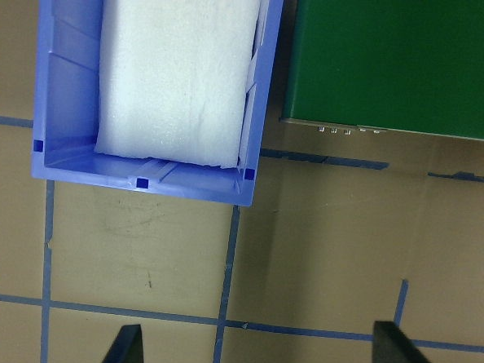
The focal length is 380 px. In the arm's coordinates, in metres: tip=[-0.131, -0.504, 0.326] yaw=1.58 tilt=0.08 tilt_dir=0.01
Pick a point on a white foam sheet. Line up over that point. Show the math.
White foam sheet: at (175, 56)
Spot straight below the gripper: (235, 194)
Error right in the image ≈ -0.067 m
Error up in the image ≈ 0.162 m
Image right, in the arm's axes = (cos(yaw), sin(yaw)) = (cos(1.58), sin(1.58)) = (-0.009, 1.000)
Image up, in the arm's axes = (-sin(yaw), cos(yaw)) = (-1.000, -0.009)
Move = error right · image right + error up · image up = -0.067 · (-0.009, 1.000) + 0.162 · (-1.000, -0.009) = (-0.161, -0.068) m
New position = tip + move = (-0.131, -0.504) + (-0.161, -0.068) = (-0.292, -0.572) m
Length of the move = √((-0.161)² + (-0.068)²) = 0.175 m
Lined up to begin with (within 0.02 m)? 0.175 ≥ 0.02, so no
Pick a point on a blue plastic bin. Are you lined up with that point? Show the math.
Blue plastic bin: at (70, 24)
Spot straight below the gripper: (235, 194)
Error right in the image ≈ -0.153 m
Error up in the image ≈ 0.179 m
Image right, in the arm's axes = (cos(yaw), sin(yaw)) = (cos(1.58), sin(1.58)) = (-0.009, 1.000)
Image up, in the arm's axes = (-sin(yaw), cos(yaw)) = (-1.000, -0.009)
Move = error right · image right + error up · image up = -0.153 · (-0.009, 1.000) + 0.179 · (-1.000, -0.009) = (-0.178, -0.155) m
New position = tip + move = (-0.131, -0.504) + (-0.178, -0.155) = (-0.309, -0.659) m
Length of the move = √((-0.178)² + (-0.155)²) = 0.236 m
Lined up (within 0.02 m)? 0.236 ≥ 0.02, so no
